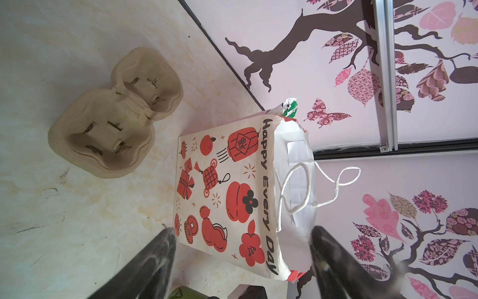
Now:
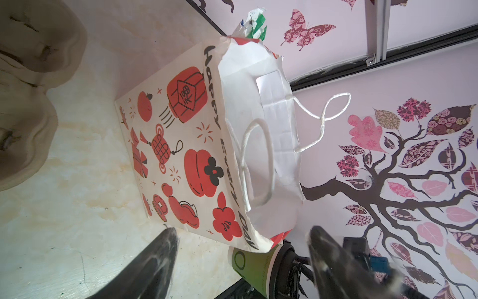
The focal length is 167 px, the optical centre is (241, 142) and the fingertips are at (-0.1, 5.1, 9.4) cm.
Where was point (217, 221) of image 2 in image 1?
[244, 246]
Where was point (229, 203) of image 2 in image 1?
[258, 230]
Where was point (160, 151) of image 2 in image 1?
[209, 179]
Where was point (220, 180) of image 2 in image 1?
[254, 210]
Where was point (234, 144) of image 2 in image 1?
[276, 180]
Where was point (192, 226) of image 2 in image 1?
[218, 249]
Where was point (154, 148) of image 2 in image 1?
[205, 176]
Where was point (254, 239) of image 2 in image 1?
[277, 262]
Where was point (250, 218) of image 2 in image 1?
[278, 240]
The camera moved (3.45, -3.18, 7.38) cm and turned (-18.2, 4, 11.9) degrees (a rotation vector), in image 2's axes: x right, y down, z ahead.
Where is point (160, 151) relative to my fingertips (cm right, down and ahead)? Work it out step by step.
Match in image 1: (209, 179)
Lens distortion: small
Without the rotation = (209, 179) rotated by (18.2, -4, -11.9) degrees = (200, 133)
Shift in x = 200 - 160 = 40 px
Pixels from centre = 200 - 241 = -41 px
Depth = (focal length * move right - pixels from centre * move ahead) / shift = (167 * 3.45 - (-41) * 7.38) / 40 = (576.15 - (-302.58)) / 40 = 878.73 / 40 = 22.0 cm
Right of the camera ≈ -10.7 cm
Down from the camera ≈ 1.0 cm
Offset = (right, down, depth) - fingertips = (-10.7, 1.0, 22.0) - (-0.1, 5.1, 9.4) = (-10.6, -4.1, 12.6) cm
Would closing now pinch that exact spot? no
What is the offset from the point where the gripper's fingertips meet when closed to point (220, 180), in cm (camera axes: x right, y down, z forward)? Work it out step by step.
Match in image 1: (254, 210)
Lens distortion: small
Without the rotation = (254, 210) rotated by (18.2, -4, -11.9) degrees = (249, 151)
Shift in x = 249 - 220 = 29 px
Pixels from centre = 249 - 241 = 8 px
Depth = (focal length * move right - pixels from centre * move ahead) / shift = (167 * 3.45 - 8 * 7.38) / 29 = (576.15 - 59.04) / 29 = 517.11 / 29 = 17.8 cm
Right of the camera ≈ -2.2 cm
Down from the camera ≈ 3.8 cm
Offset = (right, down, depth) - fingertips = (-2.2, 3.8, 17.8) - (-0.1, 5.1, 9.4) = (-2.1, -1.3, 8.4) cm
Would closing now pinch that exact spot? no
